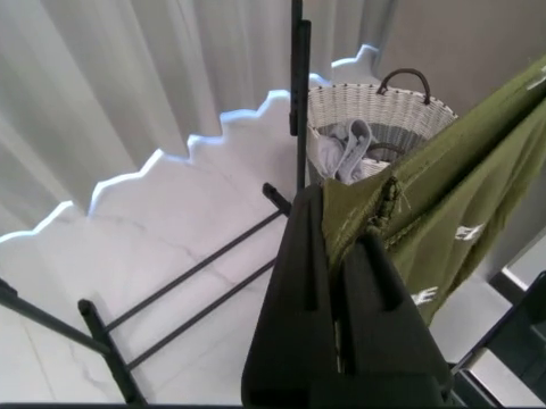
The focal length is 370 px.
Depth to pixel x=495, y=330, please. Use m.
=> 0.57
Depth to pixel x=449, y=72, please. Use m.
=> 1.50
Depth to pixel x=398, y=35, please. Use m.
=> 1.61
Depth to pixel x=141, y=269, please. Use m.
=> 1.25
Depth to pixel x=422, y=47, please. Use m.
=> 1.54
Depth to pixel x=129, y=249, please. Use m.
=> 1.29
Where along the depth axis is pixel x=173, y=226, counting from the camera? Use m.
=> 1.34
